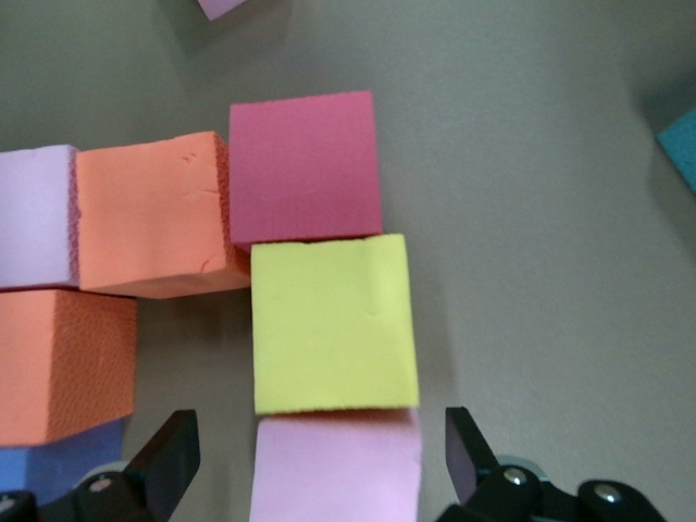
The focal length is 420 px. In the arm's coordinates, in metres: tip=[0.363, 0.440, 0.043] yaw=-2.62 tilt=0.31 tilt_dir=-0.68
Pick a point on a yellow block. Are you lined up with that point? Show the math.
Yellow block: at (334, 348)
Spot straight below the gripper: (322, 415)
Error right in the picture: about 0.007 m
Error up in the picture: about 0.027 m
Picture right, in the arm's axes = (cos(yaw), sin(yaw)) = (cos(-2.62), sin(-2.62)) = (-0.867, -0.498)
Picture up, in the arm's axes = (-sin(yaw), cos(yaw)) = (0.498, -0.867)
Move = error right * picture right + error up * picture up = 0.007 * (-0.867, -0.498) + 0.027 * (0.498, -0.867) = (0.007, -0.027) m
New position = tip + move = (0.363, 0.440) + (0.007, -0.027) = (0.370, 0.413) m
Distance to move = sqrt(0.007^2 + (-0.027)^2) = 0.028 m
Lined up (within 0.02 m)? 0.028 >= 0.02, so no
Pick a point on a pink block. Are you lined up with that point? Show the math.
Pink block: at (302, 152)
Spot straight below the gripper: (322, 415)
Error right in the picture: about -0.005 m
Error up in the picture: about 0.102 m
Picture right, in the arm's axes = (cos(yaw), sin(yaw)) = (cos(-2.62), sin(-2.62)) = (-0.867, -0.498)
Picture up, in the arm's axes = (-sin(yaw), cos(yaw)) = (0.498, -0.867)
Move = error right * picture right + error up * picture up = -0.005 * (-0.867, -0.498) + 0.102 * (0.498, -0.867) = (0.055, -0.086) m
New position = tip + move = (0.363, 0.440) + (0.055, -0.086) = (0.418, 0.354) m
Distance to move = sqrt(0.055^2 + (-0.086)^2) = 0.102 m
Lined up (within 0.02 m)? 0.102 >= 0.02, so no
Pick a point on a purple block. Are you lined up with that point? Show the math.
Purple block: at (39, 214)
Spot straight below the gripper: (322, 415)
Error right in the picture: about -0.114 m
Error up in the picture: about 0.082 m
Picture right, in the arm's axes = (cos(yaw), sin(yaw)) = (cos(-2.62), sin(-2.62)) = (-0.867, -0.498)
Picture up, in the arm's axes = (-sin(yaw), cos(yaw)) = (0.498, -0.867)
Move = error right * picture right + error up * picture up = -0.114 * (-0.867, -0.498) + 0.082 * (0.498, -0.867) = (0.140, -0.014) m
New position = tip + move = (0.363, 0.440) + (0.140, -0.014) = (0.503, 0.426) m
Distance to move = sqrt(0.140^2 + (-0.014)^2) = 0.141 m
Lined up (within 0.02 m)? 0.141 >= 0.02, so no
